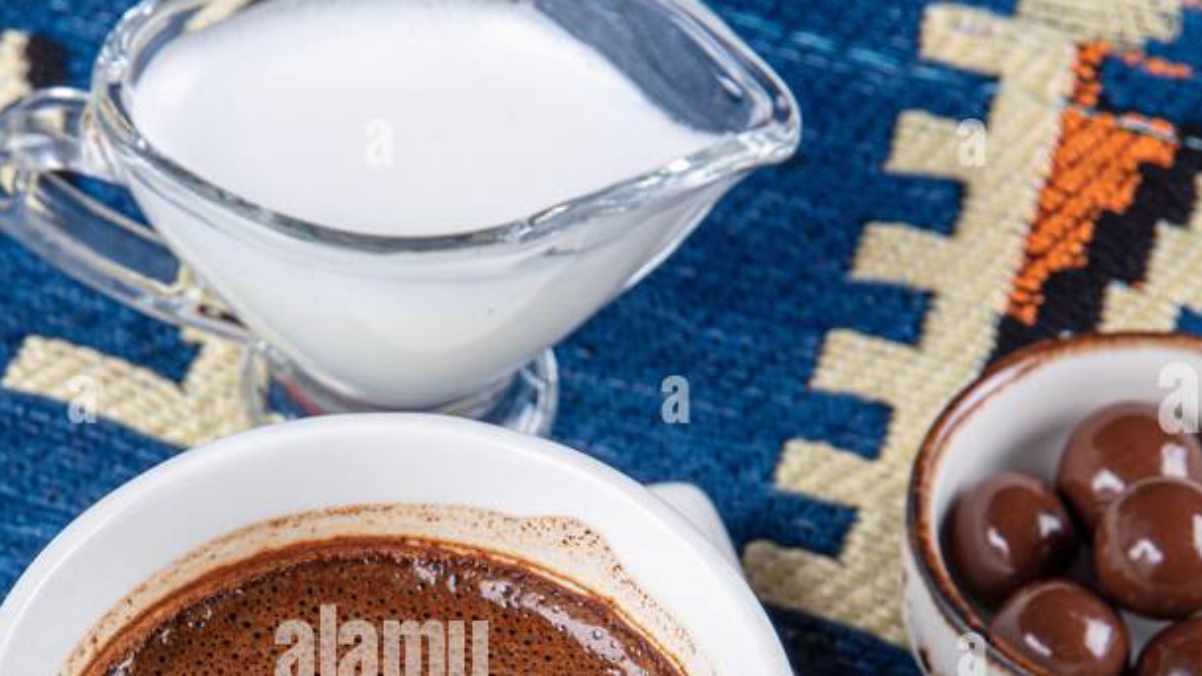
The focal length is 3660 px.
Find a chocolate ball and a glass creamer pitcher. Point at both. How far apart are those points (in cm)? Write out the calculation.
Chocolate ball: at (1125, 457), depth ≈ 45.4 cm
Glass creamer pitcher: at (396, 167), depth ≈ 48.2 cm
Gap across the image ≈ 9.9 cm
Depth gap = 48.2 − 45.4 = 2.8 cm
Total distance = √(gap across the image² + depth gap²) = √(9.9² + 2.8²) = 10.3 cm
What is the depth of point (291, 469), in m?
0.384
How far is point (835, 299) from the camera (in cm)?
49.0
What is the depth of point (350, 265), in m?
0.443
